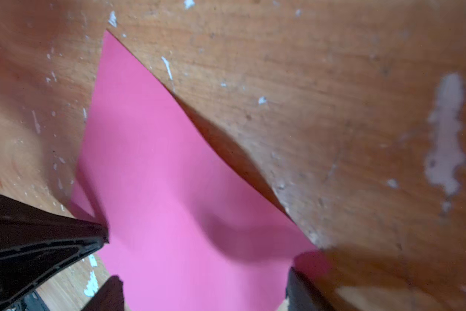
How big is the gap between the gripper tips and the pink paper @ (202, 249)? Approximately 0.028 meters
